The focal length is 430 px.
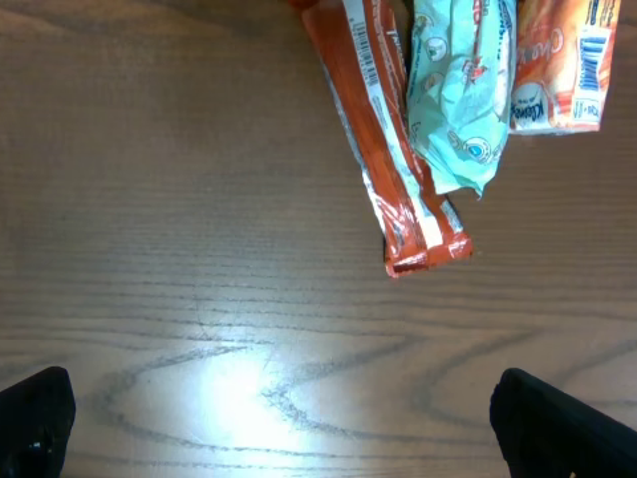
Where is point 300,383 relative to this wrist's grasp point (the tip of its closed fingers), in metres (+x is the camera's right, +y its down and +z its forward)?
(-0.003, 0.059, 0.184)

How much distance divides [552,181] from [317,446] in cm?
23.1

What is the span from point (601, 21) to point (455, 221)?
0.114 m

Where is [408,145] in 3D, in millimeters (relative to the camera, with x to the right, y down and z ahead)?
(47, -50, 233)

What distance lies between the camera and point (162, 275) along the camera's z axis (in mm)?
247

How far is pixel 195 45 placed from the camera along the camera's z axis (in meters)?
0.226

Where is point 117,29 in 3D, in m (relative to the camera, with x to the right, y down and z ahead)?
(-0.105, -0.110, 0.216)

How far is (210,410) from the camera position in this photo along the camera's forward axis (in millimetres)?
270

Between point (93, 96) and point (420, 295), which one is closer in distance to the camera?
point (93, 96)

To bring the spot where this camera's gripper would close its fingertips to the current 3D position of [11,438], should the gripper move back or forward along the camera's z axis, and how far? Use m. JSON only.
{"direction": "back", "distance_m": 0.024}

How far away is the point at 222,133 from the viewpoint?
23.8cm

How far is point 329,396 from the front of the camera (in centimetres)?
28.5

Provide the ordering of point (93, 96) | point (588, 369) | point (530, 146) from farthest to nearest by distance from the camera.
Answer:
point (588, 369) → point (530, 146) → point (93, 96)

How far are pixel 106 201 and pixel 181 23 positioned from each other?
104 mm

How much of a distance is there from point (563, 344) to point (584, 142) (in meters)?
0.137

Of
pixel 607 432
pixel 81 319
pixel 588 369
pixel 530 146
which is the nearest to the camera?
pixel 607 432

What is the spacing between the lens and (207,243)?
0.248 m

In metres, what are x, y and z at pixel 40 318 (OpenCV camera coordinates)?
(-0.162, 0.046, 0.237)

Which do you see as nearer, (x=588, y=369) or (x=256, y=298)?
(x=256, y=298)

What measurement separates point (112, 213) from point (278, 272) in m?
0.102

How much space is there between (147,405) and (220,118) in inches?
7.14

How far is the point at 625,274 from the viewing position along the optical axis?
31.1 centimetres

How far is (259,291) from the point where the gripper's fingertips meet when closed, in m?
0.168

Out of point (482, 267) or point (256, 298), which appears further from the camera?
point (482, 267)

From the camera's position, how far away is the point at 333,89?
0.233 metres

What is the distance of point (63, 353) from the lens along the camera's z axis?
0.244 m

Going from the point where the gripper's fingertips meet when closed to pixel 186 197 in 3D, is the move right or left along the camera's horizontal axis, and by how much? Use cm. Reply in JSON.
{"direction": "left", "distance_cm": 6.6}
